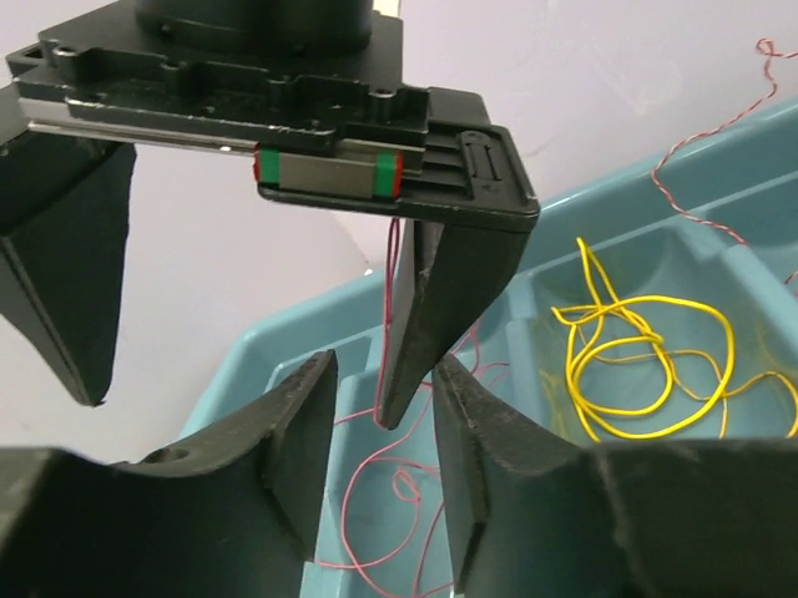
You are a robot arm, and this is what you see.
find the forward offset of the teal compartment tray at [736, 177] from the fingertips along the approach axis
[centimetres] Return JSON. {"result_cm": 17.6}
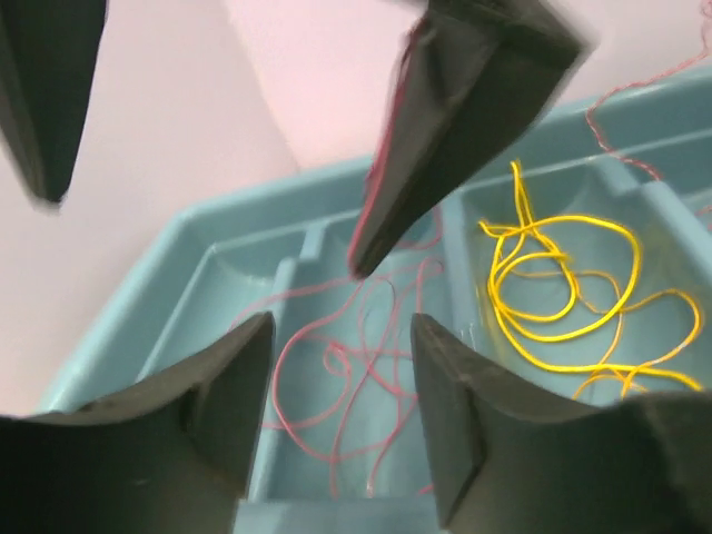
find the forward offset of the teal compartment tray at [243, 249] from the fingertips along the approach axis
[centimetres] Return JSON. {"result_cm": 20.0}
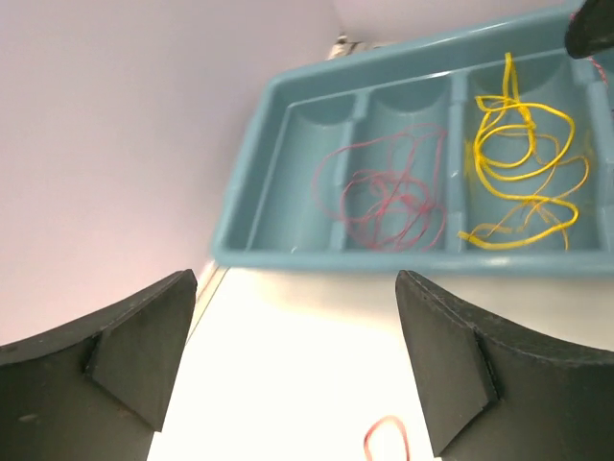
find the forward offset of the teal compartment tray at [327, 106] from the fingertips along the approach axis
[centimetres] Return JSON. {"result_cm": 39.9}
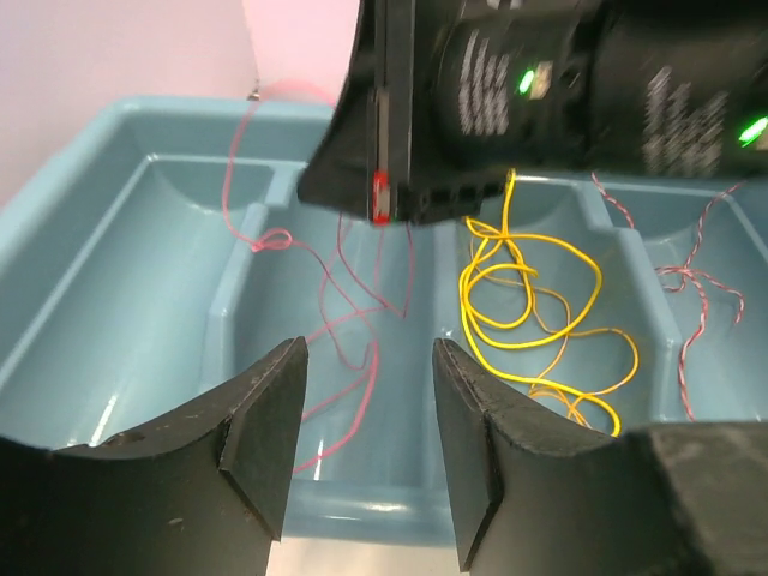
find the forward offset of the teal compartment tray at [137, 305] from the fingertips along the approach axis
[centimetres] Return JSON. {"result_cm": 11.5}
